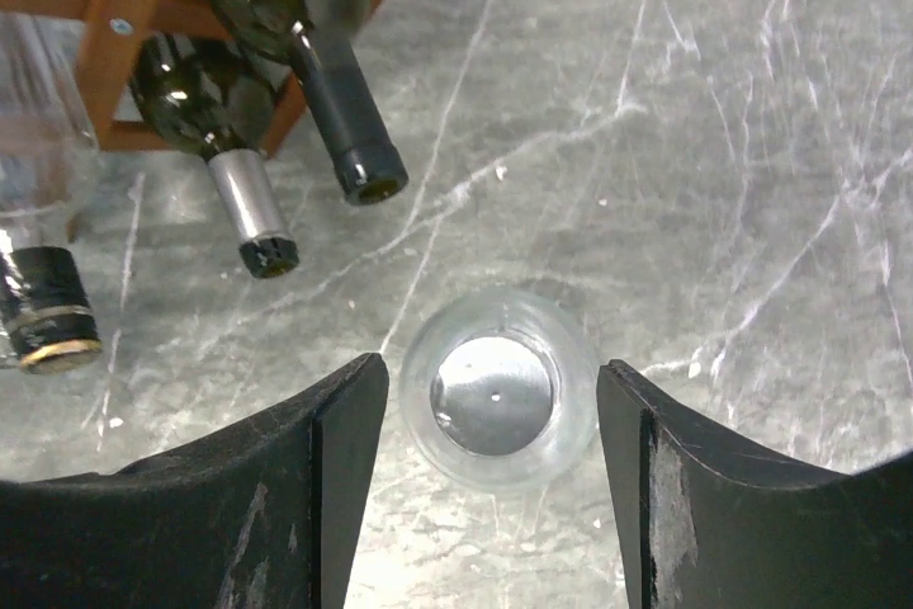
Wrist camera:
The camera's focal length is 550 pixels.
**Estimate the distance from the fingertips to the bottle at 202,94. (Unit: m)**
0.259

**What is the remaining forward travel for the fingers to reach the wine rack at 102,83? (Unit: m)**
0.171

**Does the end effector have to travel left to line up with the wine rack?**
Yes.

